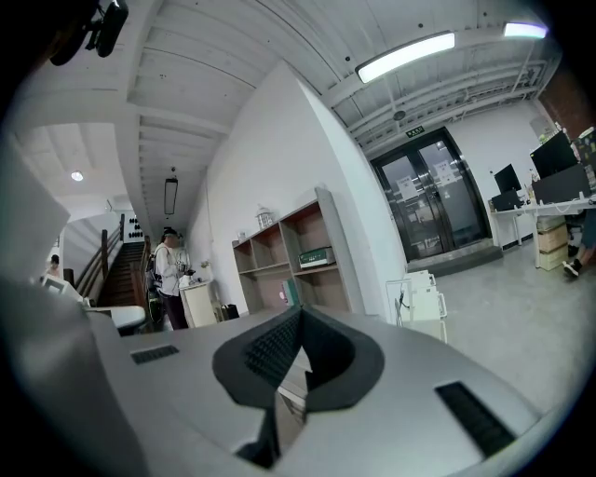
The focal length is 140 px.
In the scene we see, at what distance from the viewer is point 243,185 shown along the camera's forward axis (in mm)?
1154

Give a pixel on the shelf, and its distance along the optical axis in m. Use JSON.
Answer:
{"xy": [329, 224], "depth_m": 0.525}

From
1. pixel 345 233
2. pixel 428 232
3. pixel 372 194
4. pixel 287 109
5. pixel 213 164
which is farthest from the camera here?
pixel 428 232

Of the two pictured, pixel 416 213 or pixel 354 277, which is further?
pixel 416 213

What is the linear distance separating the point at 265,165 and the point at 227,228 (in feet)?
2.781

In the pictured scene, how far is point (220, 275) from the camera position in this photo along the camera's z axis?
5.709 ft

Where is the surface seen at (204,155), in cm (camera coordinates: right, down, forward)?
(-147.8, -126.2, 172.3)

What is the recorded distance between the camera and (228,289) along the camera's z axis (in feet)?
5.180

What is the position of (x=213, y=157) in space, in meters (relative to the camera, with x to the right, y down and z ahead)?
(-1.313, -1.199, 1.754)

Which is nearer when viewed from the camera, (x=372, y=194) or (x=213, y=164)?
(x=372, y=194)

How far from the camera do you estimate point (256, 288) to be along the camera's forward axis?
1.115m

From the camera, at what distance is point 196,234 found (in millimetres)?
2605

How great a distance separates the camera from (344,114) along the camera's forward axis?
1655mm

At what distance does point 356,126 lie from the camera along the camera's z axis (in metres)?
1.760

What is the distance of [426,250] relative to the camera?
2233mm

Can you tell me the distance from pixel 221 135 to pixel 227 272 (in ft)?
5.990

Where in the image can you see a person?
(171, 275)

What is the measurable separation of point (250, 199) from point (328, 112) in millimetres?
1100

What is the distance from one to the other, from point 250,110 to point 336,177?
1303 millimetres
